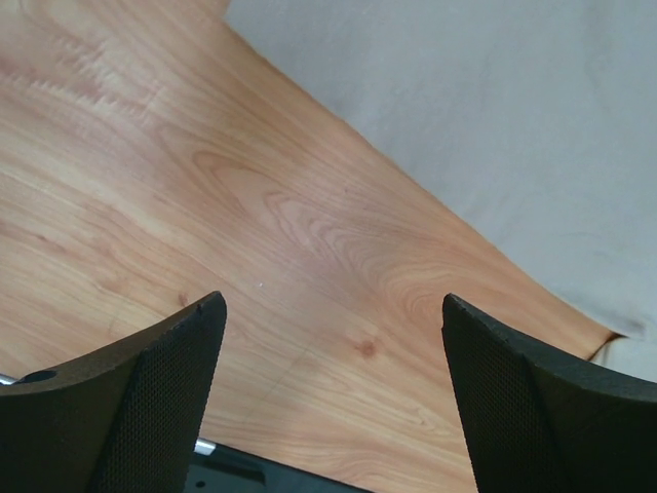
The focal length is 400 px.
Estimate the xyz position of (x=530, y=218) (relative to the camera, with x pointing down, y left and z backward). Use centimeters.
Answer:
(-2.2, -13.8, -28.2)

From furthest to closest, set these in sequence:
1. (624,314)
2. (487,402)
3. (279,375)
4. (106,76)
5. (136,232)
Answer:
(624,314) > (279,375) > (136,232) > (106,76) > (487,402)

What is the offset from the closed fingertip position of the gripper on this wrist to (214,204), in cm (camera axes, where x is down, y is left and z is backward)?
(-4.5, 6.5, -7.0)

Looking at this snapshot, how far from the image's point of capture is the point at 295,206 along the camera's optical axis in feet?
0.761

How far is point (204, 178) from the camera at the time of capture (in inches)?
8.35

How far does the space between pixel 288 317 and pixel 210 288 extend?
0.053 metres

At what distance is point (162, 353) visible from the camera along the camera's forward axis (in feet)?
0.314

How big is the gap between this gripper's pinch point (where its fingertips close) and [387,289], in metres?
0.127

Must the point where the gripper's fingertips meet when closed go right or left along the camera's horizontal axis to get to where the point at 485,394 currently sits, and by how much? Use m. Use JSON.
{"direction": "right", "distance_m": 0.041}

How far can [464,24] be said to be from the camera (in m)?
0.218

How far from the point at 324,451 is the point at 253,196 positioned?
0.213 meters

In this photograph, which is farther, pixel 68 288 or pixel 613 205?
pixel 613 205

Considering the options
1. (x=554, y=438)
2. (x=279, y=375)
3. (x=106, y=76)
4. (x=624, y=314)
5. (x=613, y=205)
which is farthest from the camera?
(x=624, y=314)

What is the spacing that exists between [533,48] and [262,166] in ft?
0.572

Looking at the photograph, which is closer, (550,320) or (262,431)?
(262,431)

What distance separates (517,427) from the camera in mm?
87

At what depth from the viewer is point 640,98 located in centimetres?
26.9

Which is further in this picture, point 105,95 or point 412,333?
point 412,333

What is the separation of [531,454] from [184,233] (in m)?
0.193

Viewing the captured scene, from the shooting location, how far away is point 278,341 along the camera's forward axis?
0.263 m

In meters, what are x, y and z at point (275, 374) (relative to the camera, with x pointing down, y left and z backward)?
(0.085, 0.041, -0.273)

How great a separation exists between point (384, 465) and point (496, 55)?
12.63 inches

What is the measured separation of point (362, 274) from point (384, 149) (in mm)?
81

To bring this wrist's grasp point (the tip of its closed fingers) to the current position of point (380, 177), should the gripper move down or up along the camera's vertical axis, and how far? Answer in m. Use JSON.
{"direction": "up", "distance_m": 0.063}

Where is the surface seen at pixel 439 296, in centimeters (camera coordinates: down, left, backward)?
(3.3, -7.5, -28.6)

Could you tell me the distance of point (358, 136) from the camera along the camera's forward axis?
226 millimetres

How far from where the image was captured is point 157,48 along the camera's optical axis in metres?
0.184
